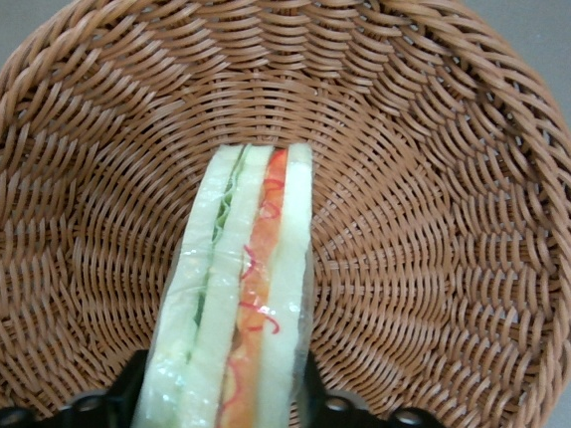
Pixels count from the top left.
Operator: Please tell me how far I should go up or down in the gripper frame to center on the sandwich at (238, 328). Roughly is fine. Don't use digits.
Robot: one inch up
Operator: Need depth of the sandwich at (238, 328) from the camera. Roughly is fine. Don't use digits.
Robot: five inches
